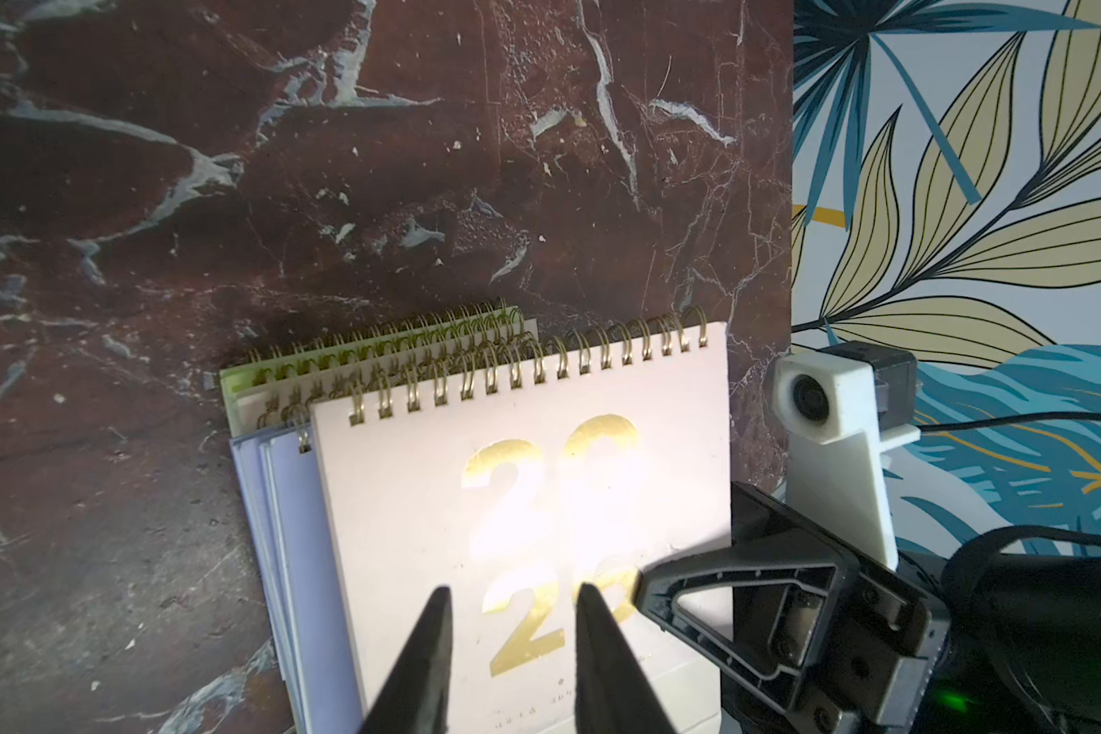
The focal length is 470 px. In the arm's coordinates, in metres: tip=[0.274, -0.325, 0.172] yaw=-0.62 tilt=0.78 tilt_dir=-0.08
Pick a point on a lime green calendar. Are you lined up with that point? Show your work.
Lime green calendar: at (233, 387)
Where the gripper would land if lowered straight down: (387, 506)
Offset right in the image: about -0.024 m
Offset up in the image: about 0.025 m
Image right, in the arm's axes = (cos(yaw), sin(yaw)) = (cos(-0.62), sin(-0.62)) = (0.814, -0.581)
Image up, in the arm's axes = (-sin(yaw), cos(yaw)) = (0.581, 0.814)
Move = offset right * image right + offset up * image up = -0.024 * (0.814, -0.581) + 0.025 * (0.581, 0.814) = (-0.005, 0.034) m
Target = tip + move = (0.274, -0.325) + (-0.005, 0.034) = (0.269, -0.291) m
Distance to move = sqrt((-0.005)^2 + 0.034^2) = 0.034 m
Lined up (within 0.02 m)? 0.034 >= 0.02, so no
